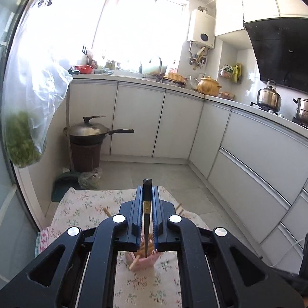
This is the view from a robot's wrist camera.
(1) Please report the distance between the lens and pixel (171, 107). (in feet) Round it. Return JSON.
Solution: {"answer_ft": 4}
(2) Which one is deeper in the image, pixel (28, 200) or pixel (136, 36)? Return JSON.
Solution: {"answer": "pixel (136, 36)"}
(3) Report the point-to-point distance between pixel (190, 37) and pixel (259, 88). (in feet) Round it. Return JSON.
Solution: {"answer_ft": 3}
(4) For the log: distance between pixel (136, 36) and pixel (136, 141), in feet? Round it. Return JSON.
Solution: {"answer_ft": 5}
